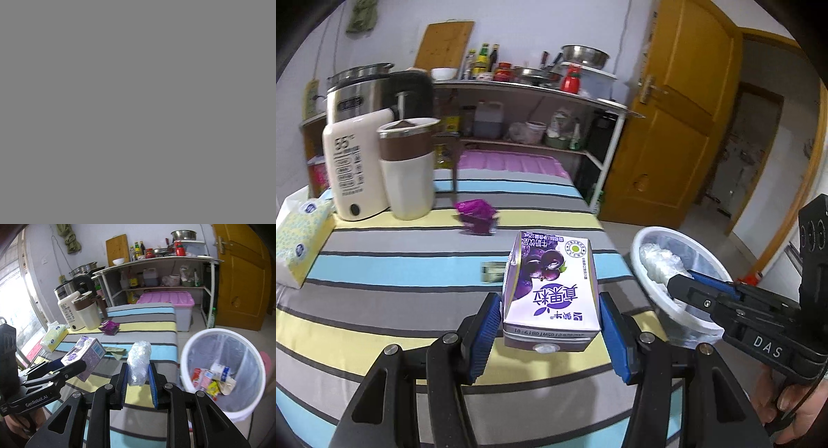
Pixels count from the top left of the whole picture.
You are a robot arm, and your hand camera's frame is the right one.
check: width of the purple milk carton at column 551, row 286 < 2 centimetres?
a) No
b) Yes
a
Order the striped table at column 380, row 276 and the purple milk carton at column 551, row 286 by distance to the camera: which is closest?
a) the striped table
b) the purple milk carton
b
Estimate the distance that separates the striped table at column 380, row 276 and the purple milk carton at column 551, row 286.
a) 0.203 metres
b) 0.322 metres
a
